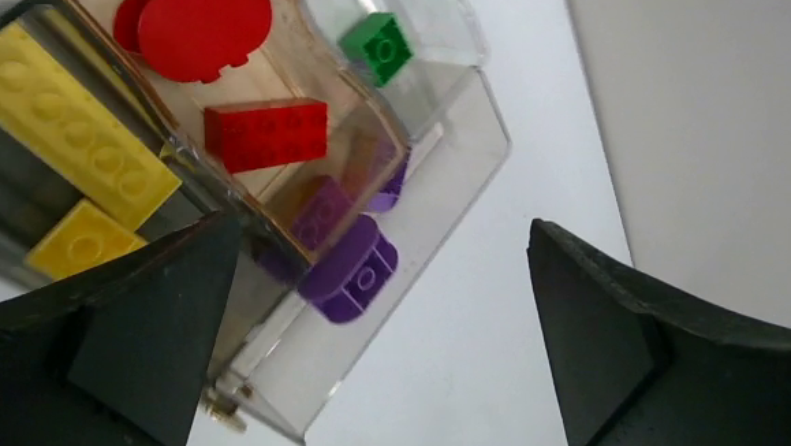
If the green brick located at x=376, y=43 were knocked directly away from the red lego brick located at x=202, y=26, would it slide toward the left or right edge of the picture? right
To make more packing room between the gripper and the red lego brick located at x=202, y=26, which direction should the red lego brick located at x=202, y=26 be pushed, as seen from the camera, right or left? left
